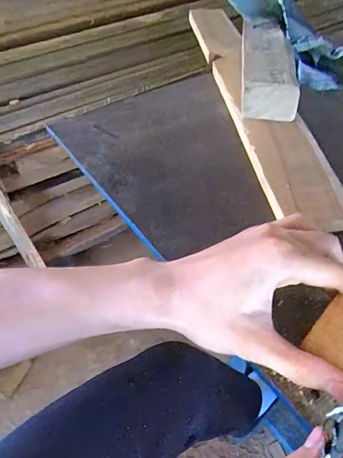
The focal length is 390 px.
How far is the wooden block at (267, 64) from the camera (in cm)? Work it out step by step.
Opposite edges: (270, 20), (269, 121)
Physical span ≈ 12.1 cm
Span in pixels = √((270 − 269)² + (121 − 20)²) = 101 px
Depth = focal length × physical span ÷ span in pixels = 390 × 12.1 ÷ 101 = 46.7 cm
